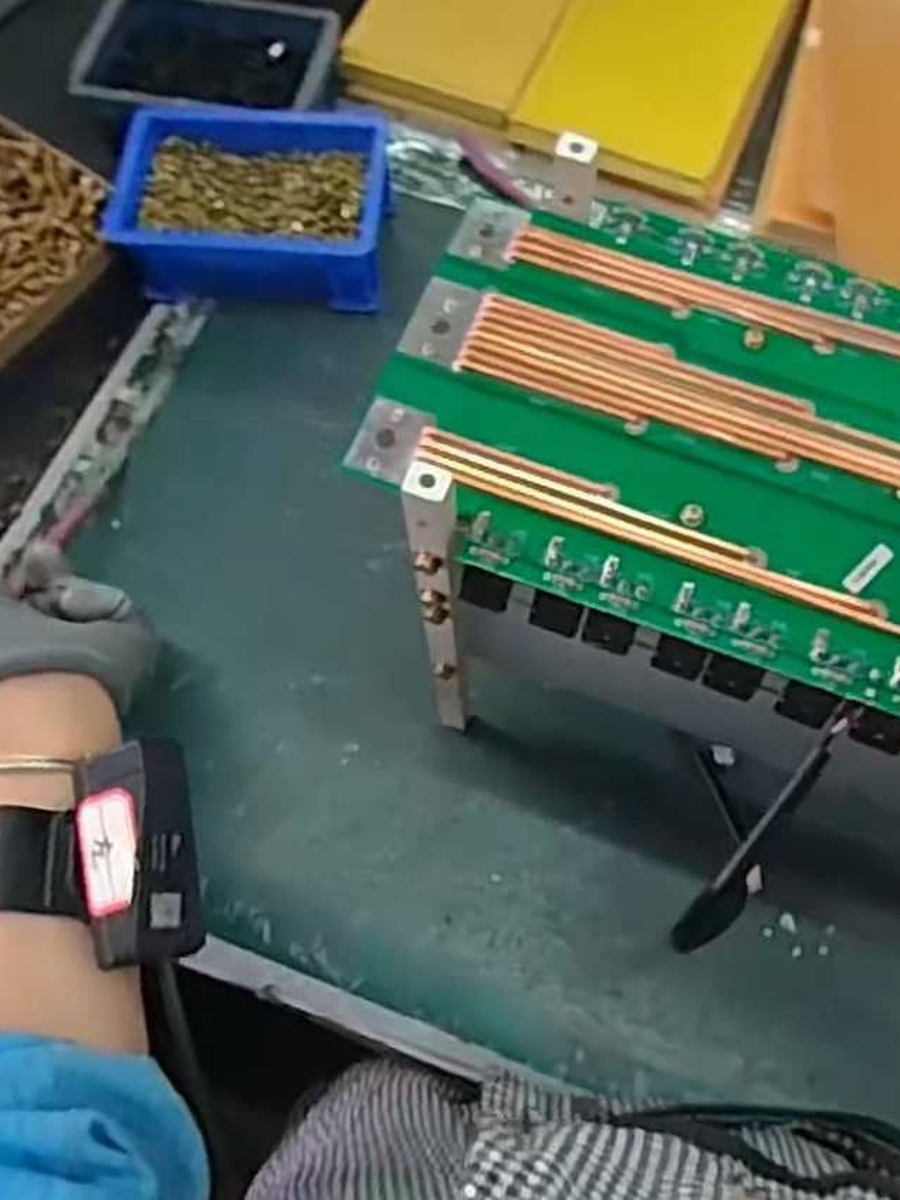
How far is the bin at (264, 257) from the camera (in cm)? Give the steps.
Edges: (102, 214), (387, 212)
Physical size ≈ 16.4 cm
Size in pixels = √((387 − 102)² + (214 − 212)²) = 285 px
Focal length ≈ 1040 px
Depth = focal length × physical size / size in pixels = 1040 × 16.4 / 285 = 59.8 cm
